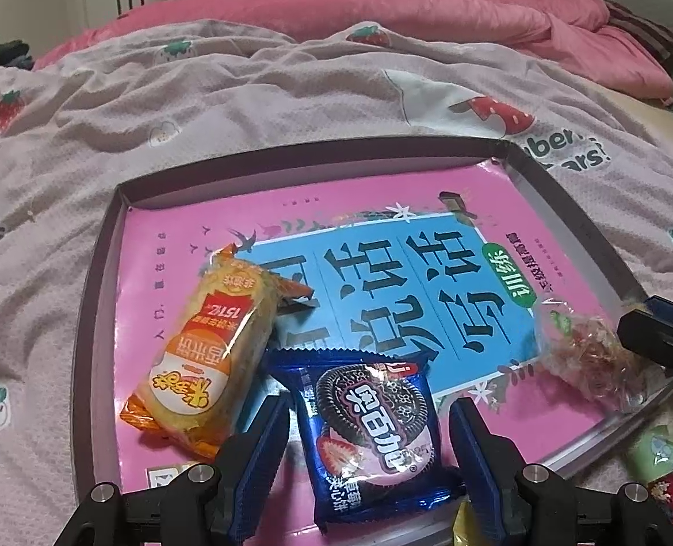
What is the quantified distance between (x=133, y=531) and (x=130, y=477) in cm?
7.6

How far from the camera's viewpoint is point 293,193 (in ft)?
0.768

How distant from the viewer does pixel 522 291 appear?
190 millimetres

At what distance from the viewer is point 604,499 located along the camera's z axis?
5.4cm

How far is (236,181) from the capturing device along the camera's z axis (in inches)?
8.95

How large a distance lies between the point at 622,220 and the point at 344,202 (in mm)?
244

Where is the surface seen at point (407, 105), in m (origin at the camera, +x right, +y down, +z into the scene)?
(0.064, -0.164, 0.313)

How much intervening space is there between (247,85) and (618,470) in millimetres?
426

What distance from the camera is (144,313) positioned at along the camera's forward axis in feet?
0.553

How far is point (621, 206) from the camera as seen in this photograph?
24.3 centimetres

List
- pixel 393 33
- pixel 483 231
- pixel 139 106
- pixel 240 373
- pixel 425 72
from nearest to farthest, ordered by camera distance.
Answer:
pixel 240 373 → pixel 483 231 → pixel 139 106 → pixel 425 72 → pixel 393 33

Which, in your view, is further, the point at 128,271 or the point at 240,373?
the point at 128,271

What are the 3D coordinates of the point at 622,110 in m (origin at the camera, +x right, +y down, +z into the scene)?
(0.421, -0.268, 0.368)

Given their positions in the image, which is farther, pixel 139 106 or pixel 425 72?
pixel 425 72

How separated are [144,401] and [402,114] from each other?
1.031 ft

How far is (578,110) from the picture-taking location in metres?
0.363

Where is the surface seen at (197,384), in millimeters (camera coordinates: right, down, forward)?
(-52, 40, 120)

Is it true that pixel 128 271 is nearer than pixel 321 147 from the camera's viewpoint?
Yes

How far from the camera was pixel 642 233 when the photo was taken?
22.6cm

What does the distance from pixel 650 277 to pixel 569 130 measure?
16.9 centimetres

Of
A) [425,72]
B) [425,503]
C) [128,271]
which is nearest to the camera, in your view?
[425,503]

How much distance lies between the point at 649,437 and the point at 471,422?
5.80 inches

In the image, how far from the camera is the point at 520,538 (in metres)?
0.052
